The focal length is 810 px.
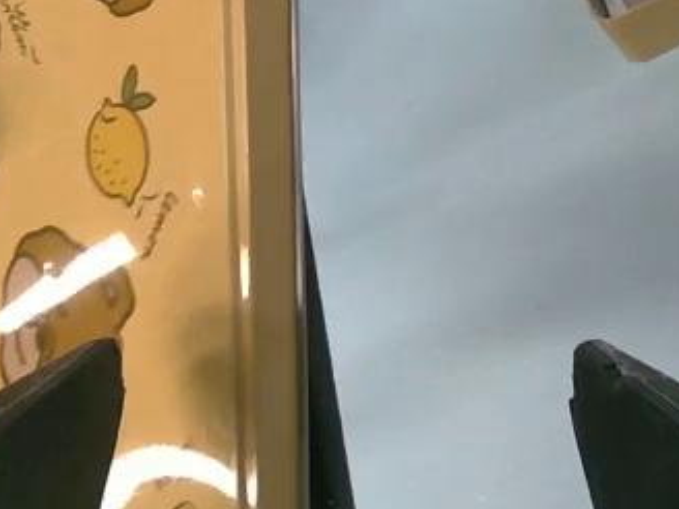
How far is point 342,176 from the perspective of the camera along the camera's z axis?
562 mm

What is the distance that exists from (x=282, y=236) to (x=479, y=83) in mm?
381

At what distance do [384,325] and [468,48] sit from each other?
18.5 centimetres

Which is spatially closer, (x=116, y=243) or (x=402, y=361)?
(x=116, y=243)

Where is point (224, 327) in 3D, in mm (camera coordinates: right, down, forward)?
(-22, 14, 155)

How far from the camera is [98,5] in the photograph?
0.565 feet

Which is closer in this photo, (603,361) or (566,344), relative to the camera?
(603,361)

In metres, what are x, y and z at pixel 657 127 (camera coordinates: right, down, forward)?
(0.170, -0.068, 0.430)

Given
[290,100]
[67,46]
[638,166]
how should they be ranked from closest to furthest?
[290,100] → [67,46] → [638,166]

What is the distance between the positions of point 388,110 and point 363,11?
8.7 centimetres

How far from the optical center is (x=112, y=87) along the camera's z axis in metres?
0.171

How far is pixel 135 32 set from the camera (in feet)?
0.545

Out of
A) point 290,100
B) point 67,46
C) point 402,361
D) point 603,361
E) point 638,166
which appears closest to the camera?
point 603,361

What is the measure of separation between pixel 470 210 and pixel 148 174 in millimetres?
347

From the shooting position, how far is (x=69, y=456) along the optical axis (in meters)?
0.122

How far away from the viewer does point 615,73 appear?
1.483 ft

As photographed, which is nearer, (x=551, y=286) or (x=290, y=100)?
(x=290, y=100)

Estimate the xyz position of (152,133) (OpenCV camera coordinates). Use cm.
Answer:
(-3.8, -2.5, 16.5)

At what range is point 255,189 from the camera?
0.500ft

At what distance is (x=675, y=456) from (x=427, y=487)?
383 millimetres

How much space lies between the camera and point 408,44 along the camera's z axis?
1.810 ft

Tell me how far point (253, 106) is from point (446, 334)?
0.349 meters

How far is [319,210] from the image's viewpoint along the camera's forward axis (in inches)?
22.40
